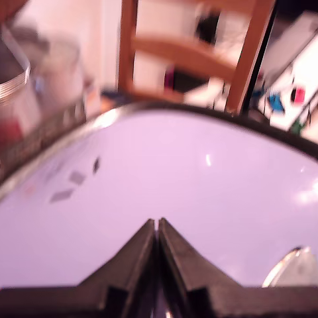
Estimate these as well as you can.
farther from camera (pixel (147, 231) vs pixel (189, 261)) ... Pixel (147, 231).
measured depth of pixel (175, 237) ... 4.3 in.
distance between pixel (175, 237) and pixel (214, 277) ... 1.1 in.
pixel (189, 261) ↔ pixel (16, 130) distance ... 15.5 in.
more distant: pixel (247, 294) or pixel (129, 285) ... Pixel (129, 285).
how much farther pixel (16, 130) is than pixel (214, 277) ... 13.1 in.
